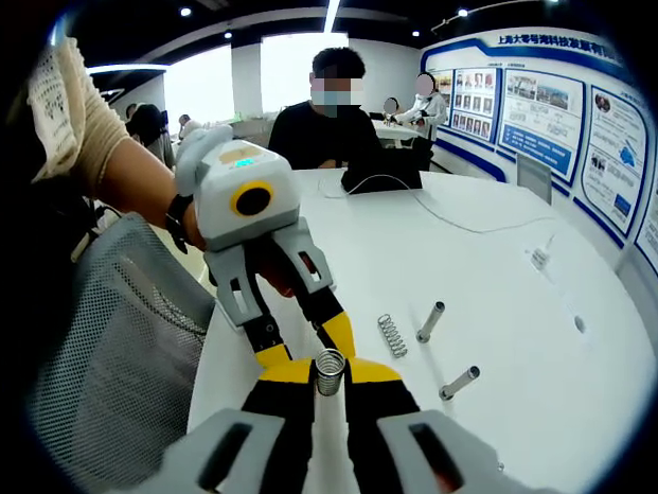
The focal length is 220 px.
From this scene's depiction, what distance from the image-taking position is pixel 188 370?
9.06 inches

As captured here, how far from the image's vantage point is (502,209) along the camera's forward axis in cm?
51.4

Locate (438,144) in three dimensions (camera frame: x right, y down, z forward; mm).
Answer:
(1957, -1859, 3384)

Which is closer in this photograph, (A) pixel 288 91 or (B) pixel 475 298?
(B) pixel 475 298

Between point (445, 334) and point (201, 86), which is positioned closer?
point (445, 334)

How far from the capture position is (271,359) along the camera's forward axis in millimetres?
130

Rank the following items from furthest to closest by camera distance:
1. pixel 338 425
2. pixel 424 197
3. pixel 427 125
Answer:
pixel 427 125
pixel 424 197
pixel 338 425

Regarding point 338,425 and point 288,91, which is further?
point 288,91

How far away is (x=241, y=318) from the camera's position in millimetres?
136

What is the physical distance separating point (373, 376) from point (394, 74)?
4.965m

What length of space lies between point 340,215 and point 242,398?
36.9 cm

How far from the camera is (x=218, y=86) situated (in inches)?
127.31

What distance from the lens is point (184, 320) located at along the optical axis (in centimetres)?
24.7

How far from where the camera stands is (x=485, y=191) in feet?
2.046

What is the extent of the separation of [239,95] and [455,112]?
155.61 inches

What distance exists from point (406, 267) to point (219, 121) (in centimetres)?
486.2

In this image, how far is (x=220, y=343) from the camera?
219 mm

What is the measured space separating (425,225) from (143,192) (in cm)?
47.9

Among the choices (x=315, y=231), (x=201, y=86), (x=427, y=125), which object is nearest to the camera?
(x=315, y=231)

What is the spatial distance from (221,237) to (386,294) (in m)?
0.215

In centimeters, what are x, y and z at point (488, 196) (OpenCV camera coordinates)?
(52.4, -17.0, 58.4)

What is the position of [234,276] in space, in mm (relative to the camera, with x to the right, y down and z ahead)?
(-68, 21, 149)

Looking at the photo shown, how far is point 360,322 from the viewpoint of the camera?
247mm
